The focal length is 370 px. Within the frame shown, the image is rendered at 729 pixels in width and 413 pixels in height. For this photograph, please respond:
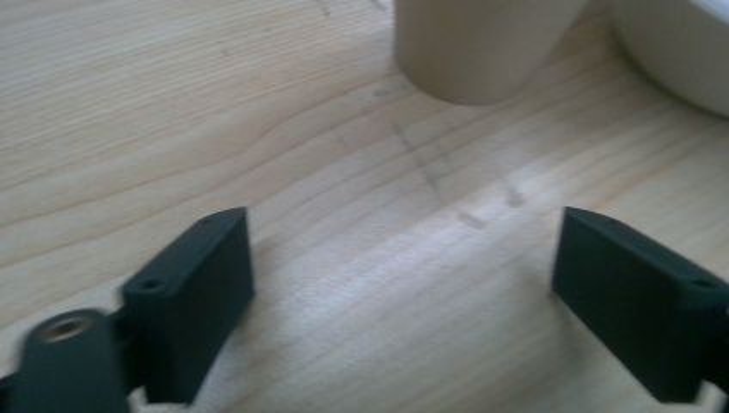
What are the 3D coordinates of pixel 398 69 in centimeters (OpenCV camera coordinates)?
(1.2, -5.1, 13.8)

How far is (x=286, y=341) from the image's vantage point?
0.343 ft

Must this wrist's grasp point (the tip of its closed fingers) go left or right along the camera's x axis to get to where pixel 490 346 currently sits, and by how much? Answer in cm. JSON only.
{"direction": "right", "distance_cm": 2.6}

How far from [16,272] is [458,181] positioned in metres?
0.137

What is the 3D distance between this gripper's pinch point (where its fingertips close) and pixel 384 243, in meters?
0.006

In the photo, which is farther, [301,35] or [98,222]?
[301,35]

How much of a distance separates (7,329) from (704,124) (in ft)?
0.776

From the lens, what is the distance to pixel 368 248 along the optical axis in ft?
0.379

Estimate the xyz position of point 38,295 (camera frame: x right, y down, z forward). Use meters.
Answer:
(-0.094, 0.025, 0.107)

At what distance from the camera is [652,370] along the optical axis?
68 millimetres

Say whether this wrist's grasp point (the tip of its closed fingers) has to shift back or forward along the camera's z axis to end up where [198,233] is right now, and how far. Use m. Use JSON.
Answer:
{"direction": "back", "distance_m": 0.036}

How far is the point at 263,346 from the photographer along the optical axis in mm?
104

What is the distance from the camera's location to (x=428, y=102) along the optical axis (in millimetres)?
133

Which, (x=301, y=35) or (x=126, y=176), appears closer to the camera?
(x=126, y=176)

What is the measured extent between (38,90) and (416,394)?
6.25 inches

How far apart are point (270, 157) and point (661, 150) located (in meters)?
0.137

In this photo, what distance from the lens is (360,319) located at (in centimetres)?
10.8

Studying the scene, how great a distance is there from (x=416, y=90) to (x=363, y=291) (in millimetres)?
75

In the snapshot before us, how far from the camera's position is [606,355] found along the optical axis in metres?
0.106

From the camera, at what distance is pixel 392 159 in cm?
12.6

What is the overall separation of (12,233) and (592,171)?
187mm

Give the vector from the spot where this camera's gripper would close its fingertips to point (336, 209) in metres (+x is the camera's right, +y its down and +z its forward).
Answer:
(-0.019, -0.007, 0.006)

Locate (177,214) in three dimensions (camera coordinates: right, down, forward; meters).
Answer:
(-0.059, 0.002, 0.116)

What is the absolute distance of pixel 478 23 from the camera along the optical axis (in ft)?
0.332
